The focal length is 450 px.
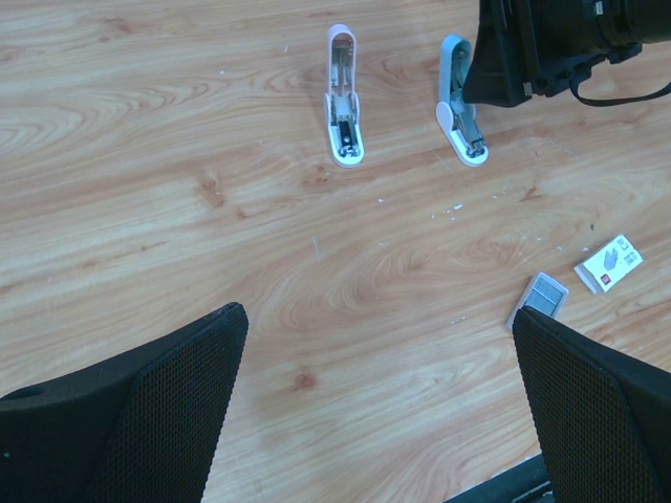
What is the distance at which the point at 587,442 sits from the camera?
0.090 metres

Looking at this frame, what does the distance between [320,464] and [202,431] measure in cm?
22.9

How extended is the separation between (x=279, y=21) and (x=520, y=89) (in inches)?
9.78

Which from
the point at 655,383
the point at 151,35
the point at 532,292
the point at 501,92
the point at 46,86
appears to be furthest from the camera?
the point at 151,35

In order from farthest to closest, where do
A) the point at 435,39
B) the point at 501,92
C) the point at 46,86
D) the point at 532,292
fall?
the point at 435,39, the point at 46,86, the point at 532,292, the point at 501,92

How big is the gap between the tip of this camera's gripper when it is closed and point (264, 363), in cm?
21.1

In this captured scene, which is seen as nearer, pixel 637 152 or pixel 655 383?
pixel 655 383

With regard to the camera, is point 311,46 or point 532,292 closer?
point 532,292

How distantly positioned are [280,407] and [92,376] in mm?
255

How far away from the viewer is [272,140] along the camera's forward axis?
399 millimetres

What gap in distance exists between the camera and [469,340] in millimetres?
357

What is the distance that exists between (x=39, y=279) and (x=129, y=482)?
0.313 m

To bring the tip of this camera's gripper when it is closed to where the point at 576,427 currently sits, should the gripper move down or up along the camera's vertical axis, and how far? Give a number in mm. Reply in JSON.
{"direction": "down", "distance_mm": 19}

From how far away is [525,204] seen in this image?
40.4 cm

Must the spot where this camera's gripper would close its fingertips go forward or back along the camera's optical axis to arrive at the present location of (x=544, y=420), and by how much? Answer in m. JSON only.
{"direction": "back", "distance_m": 0.034}

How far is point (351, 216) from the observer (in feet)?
1.258

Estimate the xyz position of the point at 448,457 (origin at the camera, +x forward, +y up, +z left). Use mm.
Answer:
(327, -153, -84)

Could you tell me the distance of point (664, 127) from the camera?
452 millimetres

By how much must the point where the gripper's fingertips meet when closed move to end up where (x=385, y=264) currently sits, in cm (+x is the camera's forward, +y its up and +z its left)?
(22.4, 0.9, -2.8)

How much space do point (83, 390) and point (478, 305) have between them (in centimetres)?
33.1

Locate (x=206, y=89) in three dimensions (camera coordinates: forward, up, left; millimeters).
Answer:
(409, 142, 112)

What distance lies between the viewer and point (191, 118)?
0.398 m

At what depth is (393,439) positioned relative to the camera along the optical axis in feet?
1.078

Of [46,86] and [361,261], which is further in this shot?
[46,86]

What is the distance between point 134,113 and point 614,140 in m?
0.456

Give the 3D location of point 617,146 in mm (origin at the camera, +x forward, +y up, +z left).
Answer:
(437, 108, -289)

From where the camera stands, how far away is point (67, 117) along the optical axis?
1.271 feet
